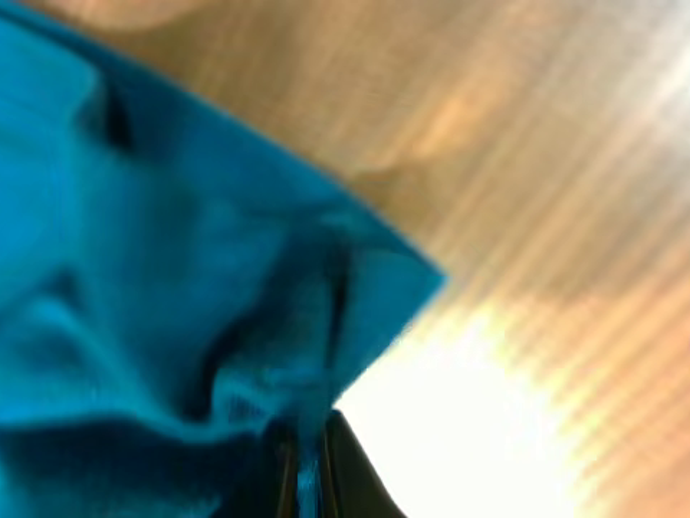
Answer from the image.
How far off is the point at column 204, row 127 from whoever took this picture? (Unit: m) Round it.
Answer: 0.11
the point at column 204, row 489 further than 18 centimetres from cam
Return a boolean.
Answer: False
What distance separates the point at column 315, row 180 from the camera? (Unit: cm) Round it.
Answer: 11
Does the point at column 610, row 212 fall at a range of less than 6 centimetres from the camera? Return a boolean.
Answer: False
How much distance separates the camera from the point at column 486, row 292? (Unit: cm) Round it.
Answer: 11
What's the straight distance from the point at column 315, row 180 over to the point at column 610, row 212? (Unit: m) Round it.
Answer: 0.06
